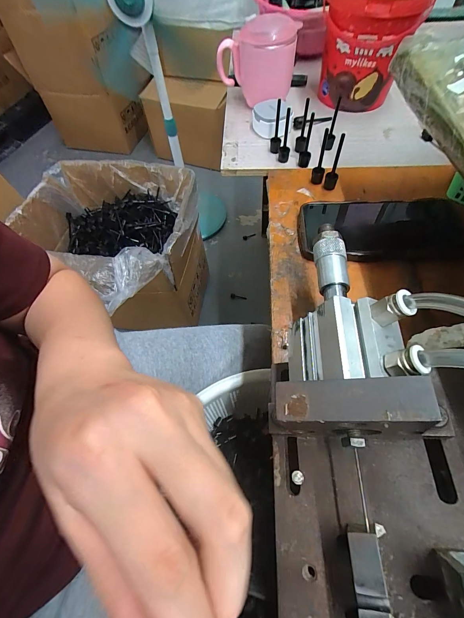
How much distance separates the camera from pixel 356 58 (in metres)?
0.376

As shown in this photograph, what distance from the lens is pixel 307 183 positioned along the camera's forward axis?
356 millimetres

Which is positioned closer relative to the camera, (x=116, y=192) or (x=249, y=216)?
(x=116, y=192)

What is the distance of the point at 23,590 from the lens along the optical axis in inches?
9.69

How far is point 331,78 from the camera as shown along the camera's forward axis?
413 mm

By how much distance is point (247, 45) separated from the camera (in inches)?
14.95

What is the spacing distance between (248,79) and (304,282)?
1.231 feet

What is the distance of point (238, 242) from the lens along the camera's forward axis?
1254 mm

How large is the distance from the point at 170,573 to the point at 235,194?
135.4 cm

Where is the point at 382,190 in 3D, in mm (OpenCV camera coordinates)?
(184, -145, 344)

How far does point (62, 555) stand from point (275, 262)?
35.1cm

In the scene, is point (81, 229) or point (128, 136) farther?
point (128, 136)

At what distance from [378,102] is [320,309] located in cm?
43.6

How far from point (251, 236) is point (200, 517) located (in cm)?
122.4

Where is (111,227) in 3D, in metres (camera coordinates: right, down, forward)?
(-0.348, -0.237, 0.831)

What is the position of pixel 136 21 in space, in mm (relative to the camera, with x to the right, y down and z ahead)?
(-228, -692, 688)

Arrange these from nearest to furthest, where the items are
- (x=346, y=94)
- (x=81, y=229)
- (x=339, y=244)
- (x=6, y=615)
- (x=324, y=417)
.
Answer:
(x=324, y=417), (x=339, y=244), (x=6, y=615), (x=346, y=94), (x=81, y=229)

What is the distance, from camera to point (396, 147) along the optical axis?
398 mm

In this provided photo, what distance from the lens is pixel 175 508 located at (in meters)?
0.093

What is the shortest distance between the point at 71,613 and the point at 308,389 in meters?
0.345

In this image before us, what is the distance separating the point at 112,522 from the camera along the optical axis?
8.4 cm

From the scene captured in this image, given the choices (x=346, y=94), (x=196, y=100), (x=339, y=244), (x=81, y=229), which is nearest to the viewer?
(x=339, y=244)

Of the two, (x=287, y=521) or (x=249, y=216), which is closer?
(x=287, y=521)
